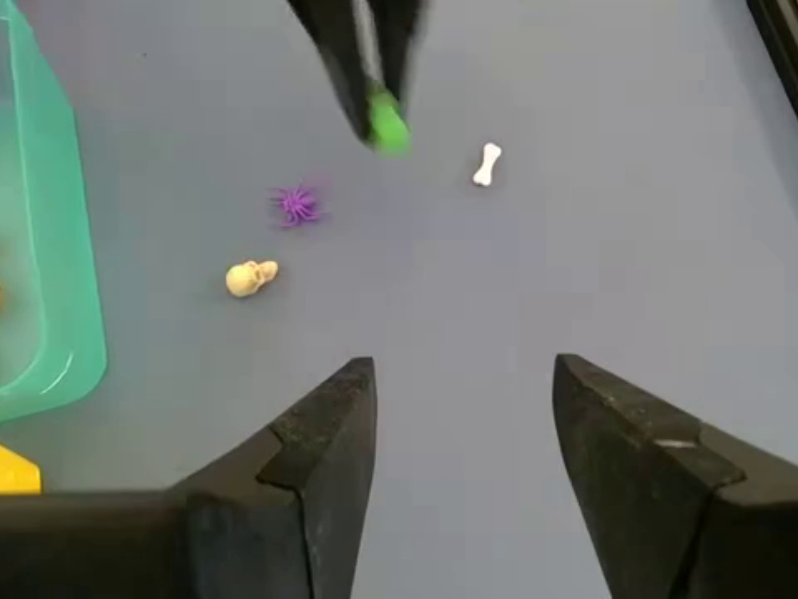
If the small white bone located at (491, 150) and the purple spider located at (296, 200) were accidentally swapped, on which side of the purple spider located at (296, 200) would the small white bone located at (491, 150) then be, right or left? left
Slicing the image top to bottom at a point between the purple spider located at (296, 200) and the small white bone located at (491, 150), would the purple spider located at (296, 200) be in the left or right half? left
